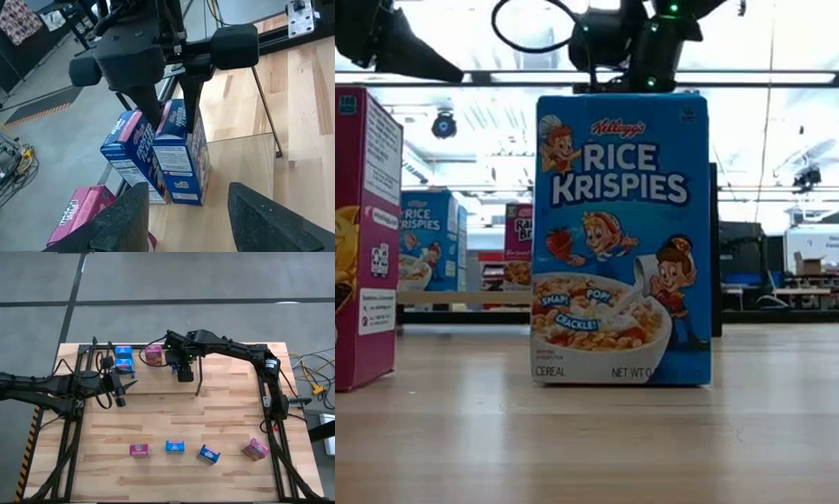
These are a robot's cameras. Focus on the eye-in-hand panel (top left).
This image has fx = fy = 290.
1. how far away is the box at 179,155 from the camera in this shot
322 mm
